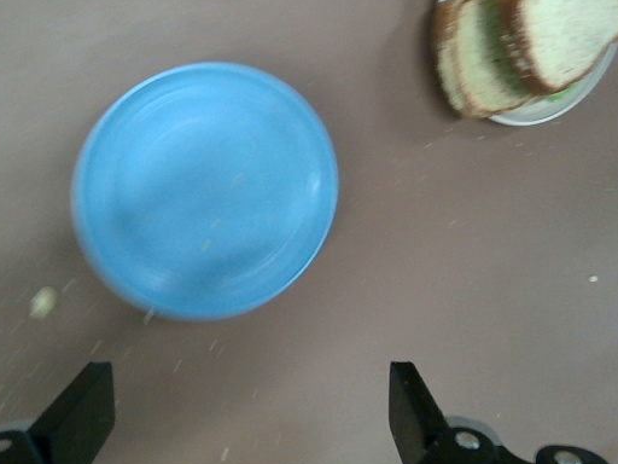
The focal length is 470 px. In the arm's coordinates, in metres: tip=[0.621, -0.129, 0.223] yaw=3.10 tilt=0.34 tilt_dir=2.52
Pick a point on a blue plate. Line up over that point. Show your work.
Blue plate: at (204, 190)
Spot straight below the gripper: (188, 201)
Offset right in the picture: about 0.014 m
Offset up in the picture: about 0.009 m
Picture right, in the arm's axes = (cos(yaw), sin(yaw)) = (cos(3.10), sin(3.10)) = (-0.999, 0.042)
Picture up, in the arm's axes = (-sin(yaw), cos(yaw)) = (-0.042, -0.999)
Move = offset right * picture right + offset up * picture up = 0.014 * (-0.999, 0.042) + 0.009 * (-0.042, -0.999) = (-0.014, -0.008) m
Goal = tip + move = (0.621, -0.129) + (-0.014, -0.008) = (0.607, -0.137) m
Distance to move = sqrt((-0.014)^2 + (-0.008)^2) = 0.016 m
Lined up before moving (within 0.02 m)? 0.016 < 0.02, so yes
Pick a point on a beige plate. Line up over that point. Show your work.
Beige plate: at (549, 117)
Spot straight below the gripper: (188, 201)
Offset right in the picture: about 0.338 m
Offset up in the picture: about 0.051 m
Picture right, in the arm's axes = (cos(yaw), sin(yaw)) = (cos(3.10), sin(3.10)) = (-0.999, 0.042)
Picture up, in the arm's axes = (-sin(yaw), cos(yaw)) = (-0.042, -0.999)
Move = offset right * picture right + offset up * picture up = 0.338 * (-0.999, 0.042) + 0.051 * (-0.042, -0.999) = (-0.340, -0.037) m
Goal = tip + move = (0.621, -0.129) + (-0.340, -0.037) = (0.281, -0.166) m
Distance to move = sqrt((-0.340)^2 + (-0.037)^2) = 0.342 m
Lined up before moving (within 0.02 m)? 0.342 >= 0.02, so no
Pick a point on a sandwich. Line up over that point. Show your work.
Sandwich: at (531, 15)
Spot straight below the gripper: (188, 201)
Offset right in the picture: about 0.253 m
Offset up in the picture: about 0.136 m
Picture right, in the arm's axes = (cos(yaw), sin(yaw)) = (cos(3.10), sin(3.10)) = (-0.999, 0.042)
Picture up, in the arm's axes = (-sin(yaw), cos(yaw)) = (-0.042, -0.999)
Move = offset right * picture right + offset up * picture up = 0.253 * (-0.999, 0.042) + 0.136 * (-0.042, -0.999) = (-0.258, -0.125) m
Goal = tip + move = (0.621, -0.129) + (-0.258, -0.125) = (0.363, -0.254) m
Distance to move = sqrt((-0.258)^2 + (-0.125)^2) = 0.287 m
Lined up before moving (within 0.02 m)? 0.287 >= 0.02, so no
